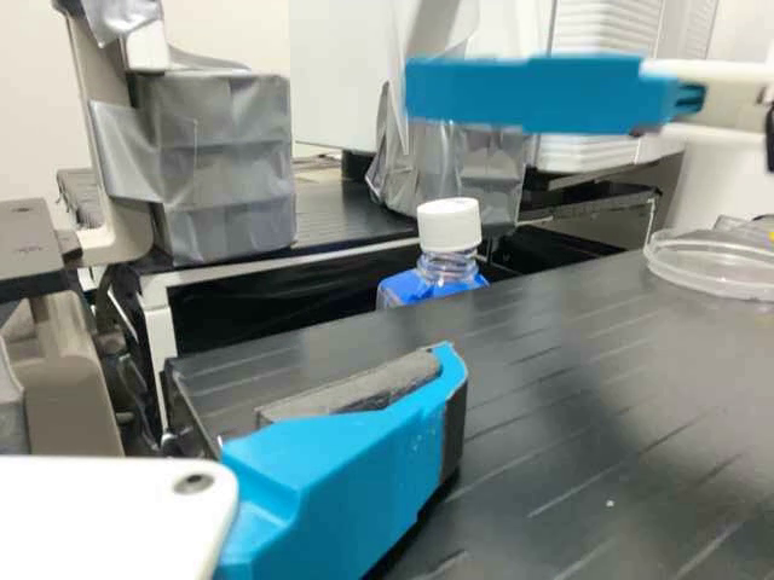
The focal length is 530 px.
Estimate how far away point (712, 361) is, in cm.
23.6
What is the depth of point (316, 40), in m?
0.617
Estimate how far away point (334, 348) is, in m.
0.238
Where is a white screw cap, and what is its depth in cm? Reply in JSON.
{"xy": [450, 222], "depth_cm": 32.3}
